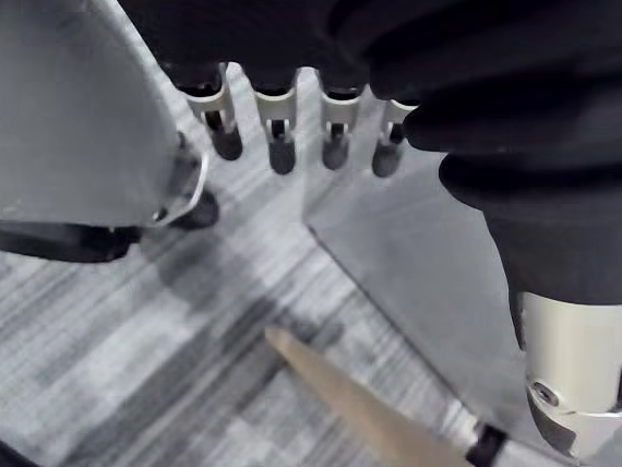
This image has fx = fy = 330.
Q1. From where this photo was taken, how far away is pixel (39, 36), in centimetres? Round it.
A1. 8

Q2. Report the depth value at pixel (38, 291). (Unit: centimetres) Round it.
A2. 41

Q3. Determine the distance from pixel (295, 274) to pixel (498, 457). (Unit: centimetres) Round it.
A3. 47

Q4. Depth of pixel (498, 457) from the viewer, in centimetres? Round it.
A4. 55

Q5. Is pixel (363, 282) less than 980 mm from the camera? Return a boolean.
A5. True

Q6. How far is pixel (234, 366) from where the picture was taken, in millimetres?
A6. 466

